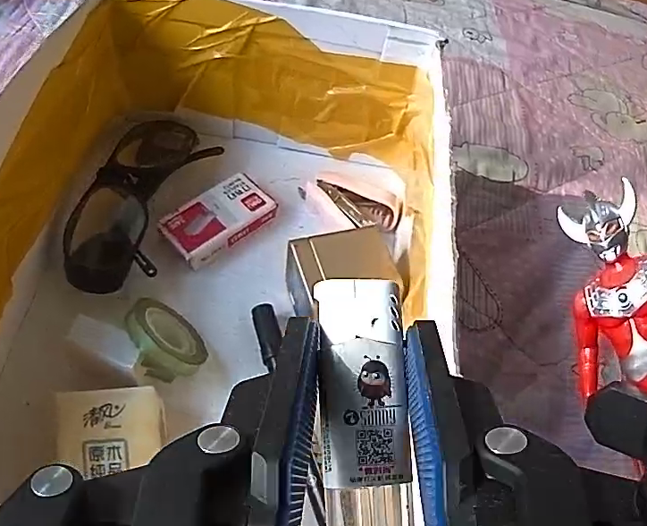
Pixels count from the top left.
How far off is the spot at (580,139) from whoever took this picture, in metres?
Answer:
0.458
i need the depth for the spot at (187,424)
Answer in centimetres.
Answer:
27.8
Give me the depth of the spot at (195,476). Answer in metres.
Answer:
0.074
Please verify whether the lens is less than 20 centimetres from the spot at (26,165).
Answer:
No
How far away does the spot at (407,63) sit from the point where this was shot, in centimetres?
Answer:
32.7
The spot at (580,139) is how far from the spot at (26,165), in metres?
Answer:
0.449
